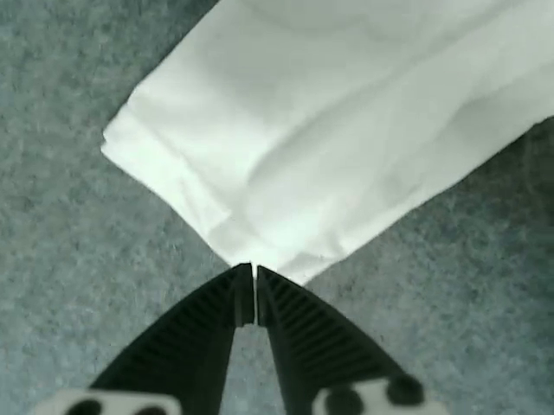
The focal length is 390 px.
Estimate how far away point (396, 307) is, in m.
0.218
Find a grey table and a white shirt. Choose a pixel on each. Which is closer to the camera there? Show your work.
Grey table: at (70, 260), depth ≈ 23.3 cm
White shirt: at (346, 130), depth ≈ 19.1 cm
Comparison: 19.1 < 23.3
Answer: white shirt
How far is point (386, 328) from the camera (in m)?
0.223
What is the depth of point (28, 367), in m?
0.264
